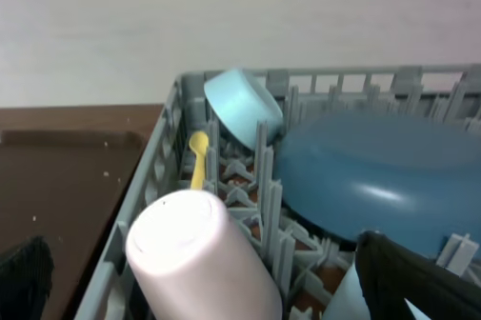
- fingertip advance needed to reach the light blue cup (meters): 0.267
- the grey rack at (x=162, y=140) depth estimate (meters): 0.314
- claw tip to the large dark brown serving tray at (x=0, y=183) distance (meters): 0.417
- the light blue cup offset left or right of the jaws (meters): right 0.051
- TCP lateral offset to the grey rack (meters): left 0.037
